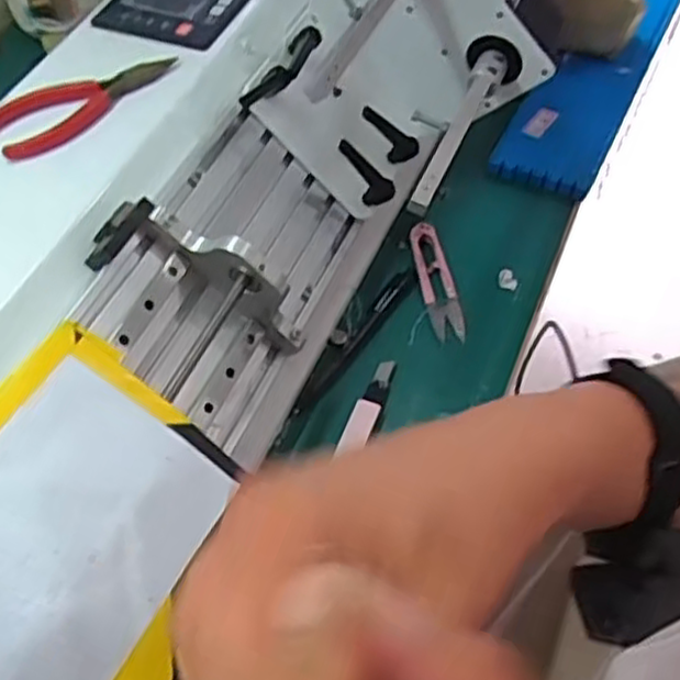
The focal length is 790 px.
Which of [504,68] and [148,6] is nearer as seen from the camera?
[504,68]

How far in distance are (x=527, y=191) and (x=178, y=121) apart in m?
0.283

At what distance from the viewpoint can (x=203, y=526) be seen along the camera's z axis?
0.377m

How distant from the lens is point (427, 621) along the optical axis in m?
0.166

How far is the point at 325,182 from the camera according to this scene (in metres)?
0.523

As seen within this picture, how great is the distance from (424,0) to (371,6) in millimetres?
64

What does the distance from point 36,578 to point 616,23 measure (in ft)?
2.018

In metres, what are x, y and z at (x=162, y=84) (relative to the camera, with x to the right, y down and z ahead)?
(-0.111, -0.159, 0.487)

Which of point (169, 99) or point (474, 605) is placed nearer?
point (474, 605)

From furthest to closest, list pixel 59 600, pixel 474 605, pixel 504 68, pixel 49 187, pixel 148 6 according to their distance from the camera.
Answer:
pixel 148 6
pixel 504 68
pixel 49 187
pixel 59 600
pixel 474 605

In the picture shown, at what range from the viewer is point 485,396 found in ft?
1.671

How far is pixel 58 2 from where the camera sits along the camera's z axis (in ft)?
1.994

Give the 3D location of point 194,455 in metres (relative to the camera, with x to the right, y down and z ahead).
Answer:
(-0.071, 0.056, 0.383)

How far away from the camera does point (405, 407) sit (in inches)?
19.77

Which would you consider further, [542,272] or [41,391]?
[542,272]

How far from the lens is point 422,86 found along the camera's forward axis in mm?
540

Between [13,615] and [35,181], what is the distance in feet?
0.798

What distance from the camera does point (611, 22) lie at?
66.9cm

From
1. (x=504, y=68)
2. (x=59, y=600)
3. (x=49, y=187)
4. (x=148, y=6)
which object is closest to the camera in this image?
(x=59, y=600)

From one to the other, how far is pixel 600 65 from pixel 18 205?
499 millimetres

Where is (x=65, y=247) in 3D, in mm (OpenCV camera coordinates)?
(-152, -51, 430)

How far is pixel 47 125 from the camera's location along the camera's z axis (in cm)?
47.8

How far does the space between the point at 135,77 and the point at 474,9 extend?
213 mm
